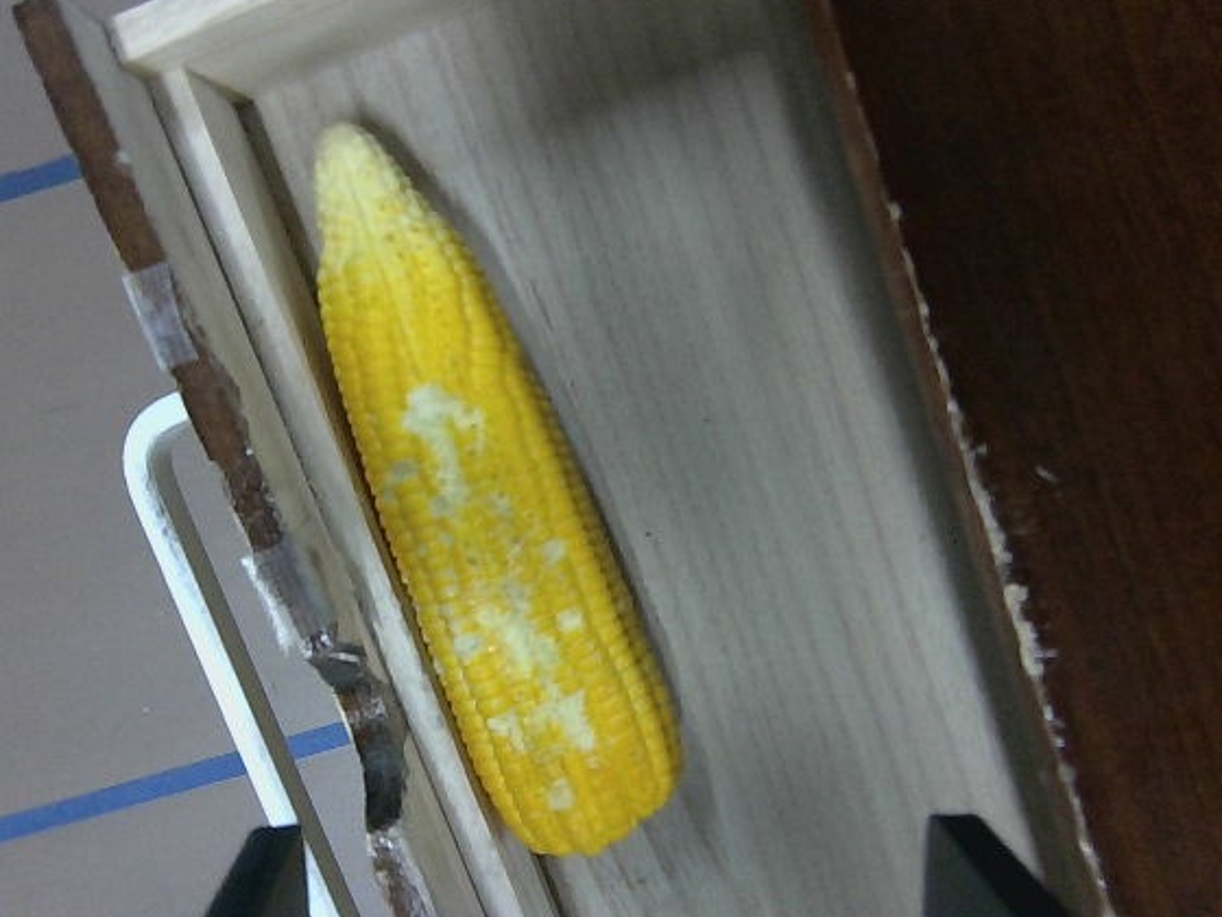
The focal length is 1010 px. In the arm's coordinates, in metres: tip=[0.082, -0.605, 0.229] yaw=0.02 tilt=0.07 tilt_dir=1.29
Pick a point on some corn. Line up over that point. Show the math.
Corn: at (546, 664)
Going straight down, the gripper lands at: (580, 716)
Error right in the picture ~ -0.008 m
Error up in the picture ~ 0.012 m
Picture right, in the arm's axes = (cos(yaw), sin(yaw)) = (cos(0.02), sin(0.02)) = (1.000, 0.020)
Picture up, in the arm's axes = (-sin(yaw), cos(yaw)) = (-0.020, 1.000)
Move = error right * picture right + error up * picture up = -0.008 * (1.000, 0.020) + 0.012 * (-0.020, 1.000) = (-0.008, 0.012) m
New position = tip + move = (0.082, -0.605) + (-0.008, 0.012) = (0.074, -0.593) m
Distance to move = sqrt((-0.008)**2 + 0.012**2) = 0.014 m
Already lined up (within 0.02 m)? 0.014 < 0.02, so yes
